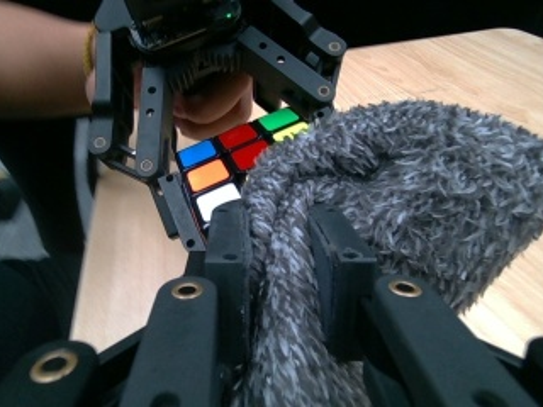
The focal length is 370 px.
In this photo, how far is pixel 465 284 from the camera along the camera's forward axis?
0.295 ft

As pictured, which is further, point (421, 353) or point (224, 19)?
point (224, 19)

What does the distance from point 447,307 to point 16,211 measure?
1402mm

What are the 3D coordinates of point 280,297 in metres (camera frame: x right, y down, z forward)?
(0.002, 0.021, 0.081)

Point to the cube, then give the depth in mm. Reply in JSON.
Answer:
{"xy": [229, 161], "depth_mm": 149}

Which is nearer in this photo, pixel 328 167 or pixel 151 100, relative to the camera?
pixel 328 167

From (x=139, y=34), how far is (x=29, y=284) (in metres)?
0.230

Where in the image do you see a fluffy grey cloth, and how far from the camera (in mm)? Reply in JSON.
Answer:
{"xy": [411, 189], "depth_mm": 92}

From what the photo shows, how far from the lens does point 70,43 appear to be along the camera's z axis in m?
0.262

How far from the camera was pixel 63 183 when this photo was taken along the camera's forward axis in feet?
1.377

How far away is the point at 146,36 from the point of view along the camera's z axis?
0.494ft

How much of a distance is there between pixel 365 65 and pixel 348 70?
0.028m

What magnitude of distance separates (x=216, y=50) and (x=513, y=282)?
0.223 m

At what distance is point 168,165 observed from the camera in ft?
0.504

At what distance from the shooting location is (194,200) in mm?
139

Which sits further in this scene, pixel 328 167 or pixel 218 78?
pixel 218 78

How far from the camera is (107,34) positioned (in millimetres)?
152

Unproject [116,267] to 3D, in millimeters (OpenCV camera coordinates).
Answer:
(-109, 45, 251)

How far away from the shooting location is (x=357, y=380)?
0.255ft
